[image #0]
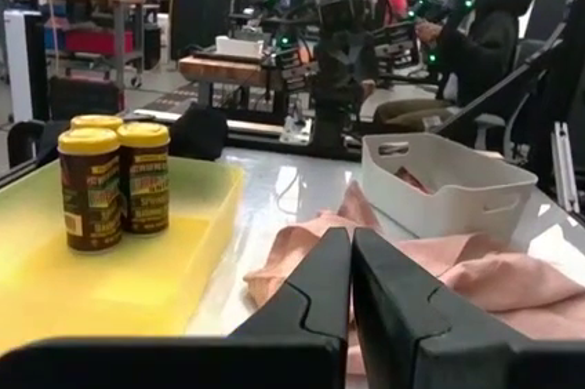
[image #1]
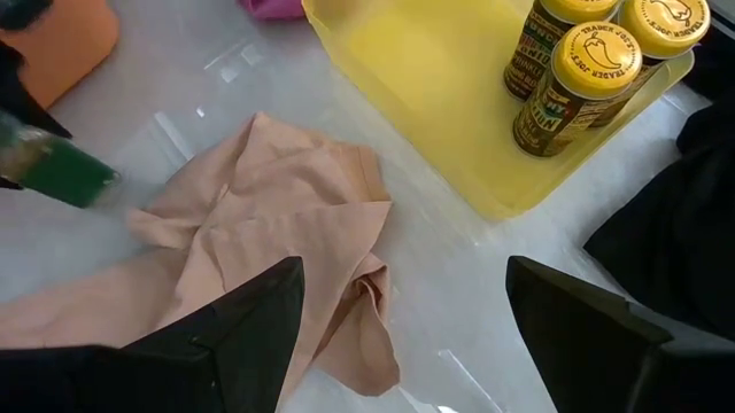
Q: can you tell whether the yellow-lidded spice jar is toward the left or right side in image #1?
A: right
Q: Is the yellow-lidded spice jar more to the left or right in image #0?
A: left
